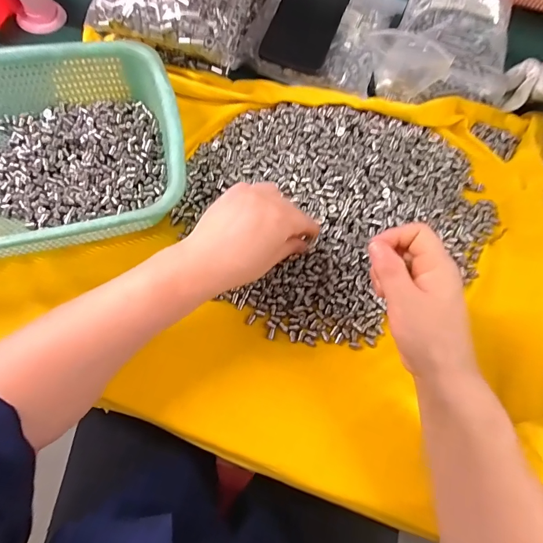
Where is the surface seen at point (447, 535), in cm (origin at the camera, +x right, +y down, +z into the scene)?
(12.9, 19.2, 29.1)

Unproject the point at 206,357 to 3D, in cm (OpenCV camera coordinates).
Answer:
(-6.0, 7.6, 33.8)

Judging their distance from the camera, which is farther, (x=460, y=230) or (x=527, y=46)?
(x=527, y=46)

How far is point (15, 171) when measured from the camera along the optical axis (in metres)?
0.366

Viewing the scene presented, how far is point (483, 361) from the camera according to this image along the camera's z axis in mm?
365

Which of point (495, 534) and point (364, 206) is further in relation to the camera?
point (364, 206)

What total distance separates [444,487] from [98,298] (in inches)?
11.46

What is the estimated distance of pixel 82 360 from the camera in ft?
0.854

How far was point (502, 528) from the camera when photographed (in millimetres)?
255

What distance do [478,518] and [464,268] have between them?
21.6 cm

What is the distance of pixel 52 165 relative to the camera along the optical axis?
1.217ft

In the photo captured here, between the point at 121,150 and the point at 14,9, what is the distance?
0.292m

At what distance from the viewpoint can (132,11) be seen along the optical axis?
35.0 cm

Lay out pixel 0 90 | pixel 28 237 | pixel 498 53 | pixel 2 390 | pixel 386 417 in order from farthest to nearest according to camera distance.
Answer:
pixel 498 53 → pixel 0 90 → pixel 386 417 → pixel 28 237 → pixel 2 390

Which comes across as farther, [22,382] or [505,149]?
[505,149]

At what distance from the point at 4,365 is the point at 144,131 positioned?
0.264 m

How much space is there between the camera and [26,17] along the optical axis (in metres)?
0.451

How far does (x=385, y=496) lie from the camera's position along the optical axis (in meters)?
0.315

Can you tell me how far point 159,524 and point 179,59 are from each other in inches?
18.19

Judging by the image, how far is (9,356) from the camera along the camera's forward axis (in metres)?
0.249

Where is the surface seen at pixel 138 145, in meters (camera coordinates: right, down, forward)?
(-0.147, -0.139, 0.382)

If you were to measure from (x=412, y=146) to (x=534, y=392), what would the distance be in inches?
10.68

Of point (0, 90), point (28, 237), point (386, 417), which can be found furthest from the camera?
point (0, 90)
